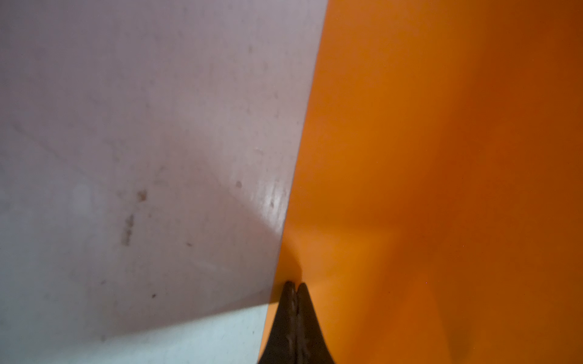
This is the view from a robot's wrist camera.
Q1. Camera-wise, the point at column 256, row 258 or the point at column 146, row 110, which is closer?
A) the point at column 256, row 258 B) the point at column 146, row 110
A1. B)

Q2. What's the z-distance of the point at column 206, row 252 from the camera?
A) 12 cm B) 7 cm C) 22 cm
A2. B)

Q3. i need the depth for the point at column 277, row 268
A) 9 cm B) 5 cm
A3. A)

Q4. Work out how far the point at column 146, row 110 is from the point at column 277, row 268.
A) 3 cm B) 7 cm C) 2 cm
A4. B)

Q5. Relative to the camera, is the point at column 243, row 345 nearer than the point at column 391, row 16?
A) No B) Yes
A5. A)

